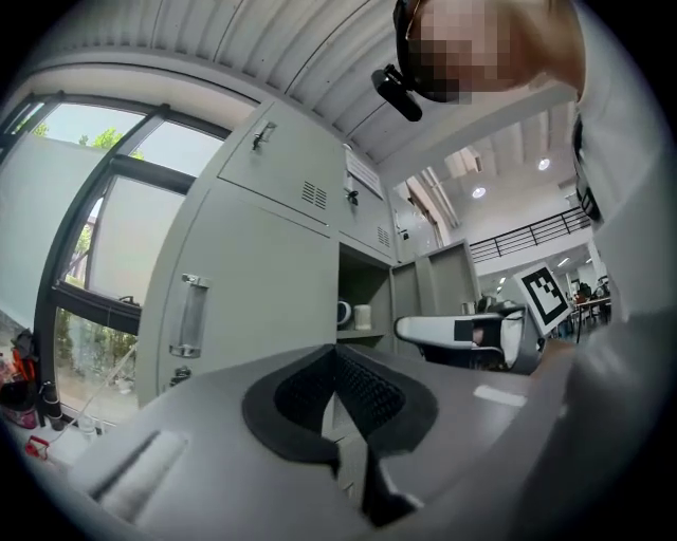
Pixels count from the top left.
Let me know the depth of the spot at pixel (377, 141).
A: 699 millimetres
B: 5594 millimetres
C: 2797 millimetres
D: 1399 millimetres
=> D
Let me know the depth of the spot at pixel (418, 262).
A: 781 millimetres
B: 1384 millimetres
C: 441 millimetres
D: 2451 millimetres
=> C
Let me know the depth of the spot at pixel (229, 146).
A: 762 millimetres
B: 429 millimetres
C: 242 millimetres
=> C
